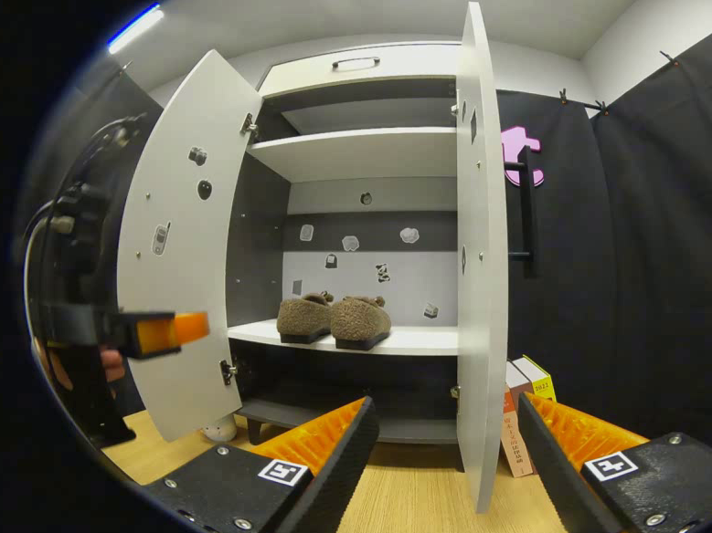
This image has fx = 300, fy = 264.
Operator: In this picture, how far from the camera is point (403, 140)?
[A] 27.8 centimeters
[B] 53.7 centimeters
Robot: B
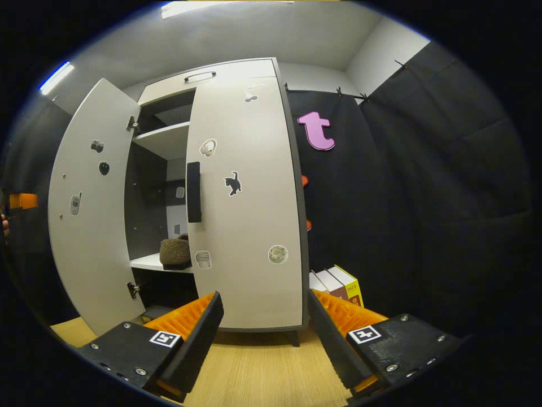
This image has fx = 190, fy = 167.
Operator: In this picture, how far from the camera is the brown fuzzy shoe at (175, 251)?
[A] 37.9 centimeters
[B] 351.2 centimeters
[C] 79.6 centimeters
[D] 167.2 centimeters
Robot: A
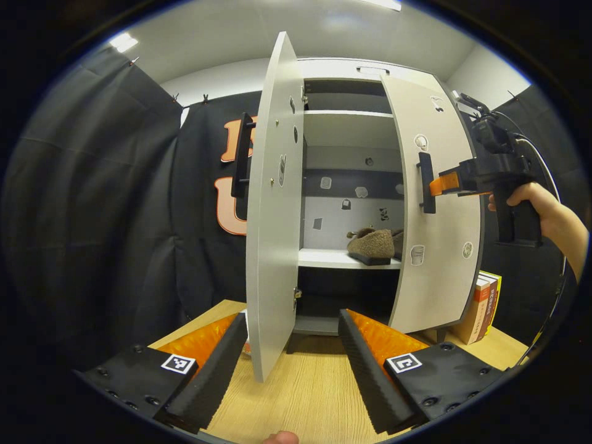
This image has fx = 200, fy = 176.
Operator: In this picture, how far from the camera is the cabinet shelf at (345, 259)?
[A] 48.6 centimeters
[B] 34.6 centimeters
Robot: A
